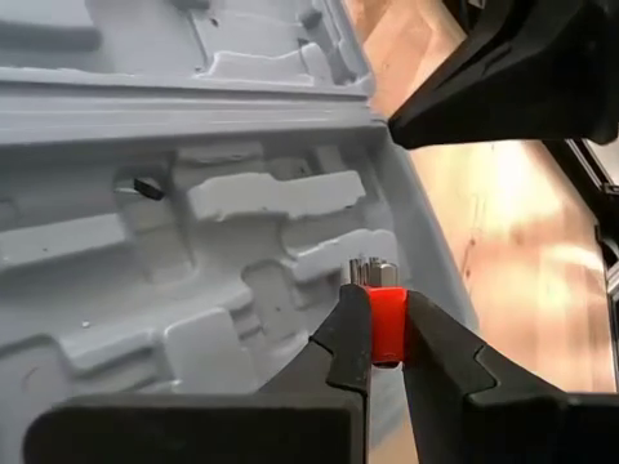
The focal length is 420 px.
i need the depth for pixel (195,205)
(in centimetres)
13.6 cm
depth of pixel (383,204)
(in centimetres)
20.6 cm
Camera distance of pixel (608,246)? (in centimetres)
46.0 cm
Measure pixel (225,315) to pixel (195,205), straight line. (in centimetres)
3.6 cm
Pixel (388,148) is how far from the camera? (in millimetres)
203 mm
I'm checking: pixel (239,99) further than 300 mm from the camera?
no
